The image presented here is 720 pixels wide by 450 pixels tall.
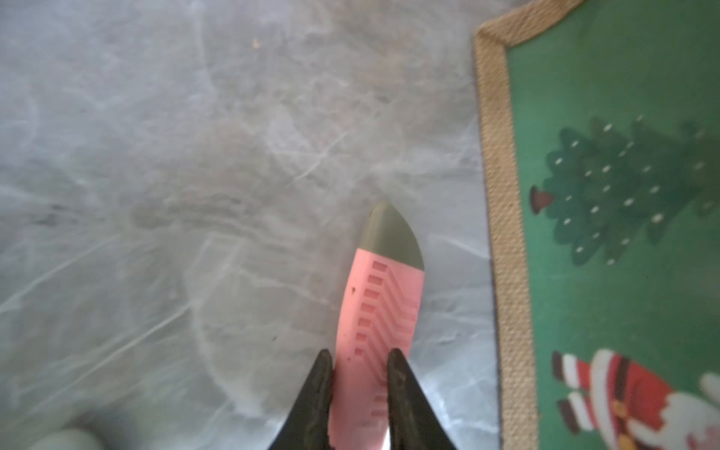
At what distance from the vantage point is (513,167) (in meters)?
0.12

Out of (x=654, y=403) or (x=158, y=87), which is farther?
(x=158, y=87)

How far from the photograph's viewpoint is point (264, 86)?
0.12 m

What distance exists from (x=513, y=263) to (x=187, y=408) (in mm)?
154

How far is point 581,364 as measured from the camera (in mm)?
106

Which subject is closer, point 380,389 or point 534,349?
point 380,389

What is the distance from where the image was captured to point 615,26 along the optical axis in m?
0.10

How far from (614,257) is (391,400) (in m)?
0.10

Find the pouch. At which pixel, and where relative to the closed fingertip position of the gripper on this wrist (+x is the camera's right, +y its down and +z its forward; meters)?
(623, 273), offset (0.101, -0.032, 0.000)

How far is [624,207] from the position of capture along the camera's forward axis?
0.10 metres

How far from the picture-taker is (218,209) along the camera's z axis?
0.11m

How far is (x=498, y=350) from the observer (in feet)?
0.39

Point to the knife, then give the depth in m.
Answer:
(383,296), 0.095 m

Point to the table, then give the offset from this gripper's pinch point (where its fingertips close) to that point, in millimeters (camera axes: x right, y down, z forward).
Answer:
(156, 195), offset (-85, -61, 11)

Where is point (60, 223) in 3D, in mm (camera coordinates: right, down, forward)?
(-119, 0, 101)

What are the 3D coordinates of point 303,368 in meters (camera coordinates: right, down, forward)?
(-0.023, 0.059, 0.108)

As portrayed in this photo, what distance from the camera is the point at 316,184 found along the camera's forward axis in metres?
0.12

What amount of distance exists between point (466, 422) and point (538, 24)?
0.586ft
